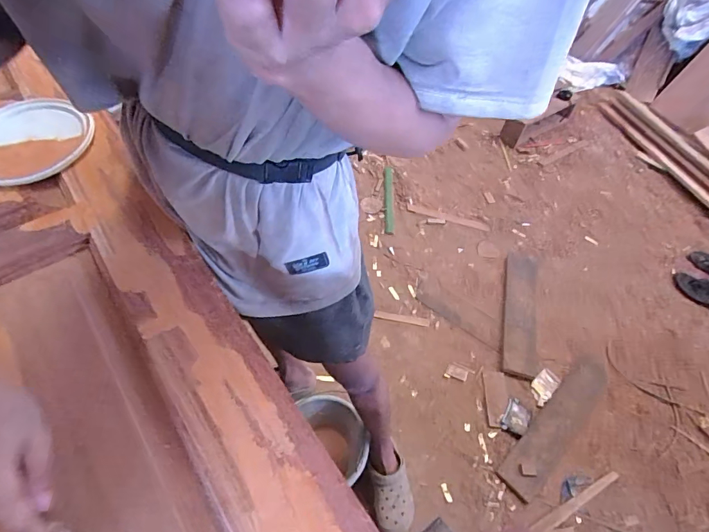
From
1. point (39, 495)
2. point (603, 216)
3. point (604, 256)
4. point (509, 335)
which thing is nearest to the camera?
point (39, 495)

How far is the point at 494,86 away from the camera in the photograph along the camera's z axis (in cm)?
31.9

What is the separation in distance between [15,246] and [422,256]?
137.9 cm

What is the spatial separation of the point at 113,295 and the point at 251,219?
0.189 meters

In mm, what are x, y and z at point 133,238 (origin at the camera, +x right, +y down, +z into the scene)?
(-284, -35, 527)

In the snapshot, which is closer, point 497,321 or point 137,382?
point 137,382

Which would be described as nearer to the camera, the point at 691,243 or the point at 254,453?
the point at 254,453

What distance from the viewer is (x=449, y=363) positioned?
4.634 ft

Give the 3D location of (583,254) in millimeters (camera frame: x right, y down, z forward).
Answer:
(999, -49, 1812)

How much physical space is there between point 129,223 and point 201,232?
0.402 ft

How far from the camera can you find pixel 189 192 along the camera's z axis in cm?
45.8

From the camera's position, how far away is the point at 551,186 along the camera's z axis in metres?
2.092

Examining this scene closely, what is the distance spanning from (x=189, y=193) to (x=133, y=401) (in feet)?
0.748

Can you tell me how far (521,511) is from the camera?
1.145 metres

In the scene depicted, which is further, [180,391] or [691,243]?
[691,243]

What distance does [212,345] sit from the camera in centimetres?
45.3

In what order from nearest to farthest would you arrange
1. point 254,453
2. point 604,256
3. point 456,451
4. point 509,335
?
point 254,453 < point 456,451 < point 509,335 < point 604,256

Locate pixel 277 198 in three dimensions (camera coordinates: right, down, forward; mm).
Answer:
(-86, -76, 463)

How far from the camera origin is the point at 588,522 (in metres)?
1.160

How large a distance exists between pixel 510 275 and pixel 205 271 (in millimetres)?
1400

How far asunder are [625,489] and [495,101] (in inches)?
54.98

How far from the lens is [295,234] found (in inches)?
19.32

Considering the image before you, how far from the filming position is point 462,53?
0.288 meters
